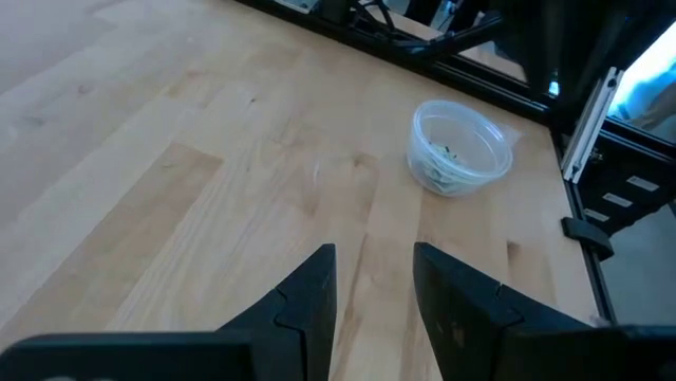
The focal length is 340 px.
Hey, is the bin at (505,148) within 200mm of your fingertips right now? Answer: no
